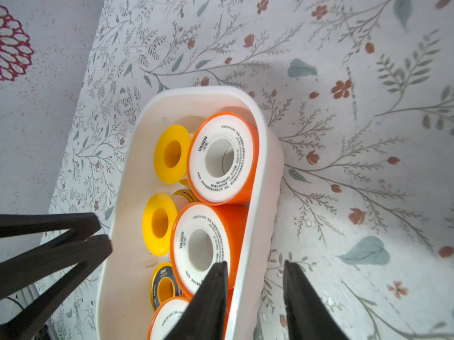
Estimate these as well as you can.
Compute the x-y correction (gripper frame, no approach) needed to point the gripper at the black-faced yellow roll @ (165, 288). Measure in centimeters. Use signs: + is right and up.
[-10.3, -12.5]
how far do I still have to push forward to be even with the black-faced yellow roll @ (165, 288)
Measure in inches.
2.8
